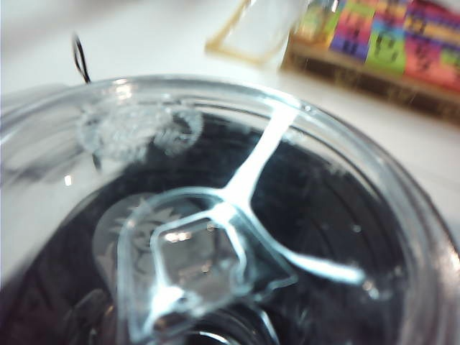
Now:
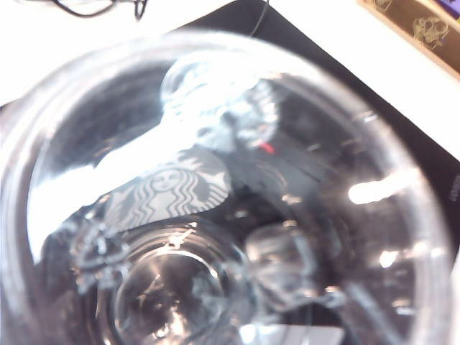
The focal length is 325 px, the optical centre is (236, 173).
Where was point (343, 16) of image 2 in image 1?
[272, 85]
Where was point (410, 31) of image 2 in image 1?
[332, 77]
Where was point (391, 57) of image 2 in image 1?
[322, 107]
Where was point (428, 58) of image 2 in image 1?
[355, 95]
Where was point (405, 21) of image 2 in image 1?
[325, 71]
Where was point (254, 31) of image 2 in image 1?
hidden
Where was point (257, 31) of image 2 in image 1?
hidden
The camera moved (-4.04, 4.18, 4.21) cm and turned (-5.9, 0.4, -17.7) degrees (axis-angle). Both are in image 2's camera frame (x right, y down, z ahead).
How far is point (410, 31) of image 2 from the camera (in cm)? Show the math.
Same point in image 1: (332, 77)
Lens distortion: small
Without the rotation = (332, 77) rotated by (5.9, -0.4, 17.7) degrees = (363, 75)
Disparity in x = 363 - 410 = -47 px
Pixels from centre = 363 - 236 = 127 px
Depth = (focal length * move right - pixels from centre * move ahead) / disparity = (325 * (-4.04) - 127 * 4.21) / (-47) = (-1313 - 534.67) / (-47) = -1847.67 / (-47) = 39.3 cm
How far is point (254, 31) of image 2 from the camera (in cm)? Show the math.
Same point in image 1: hidden, so can't triangulate
Depth ~ 30.8 cm
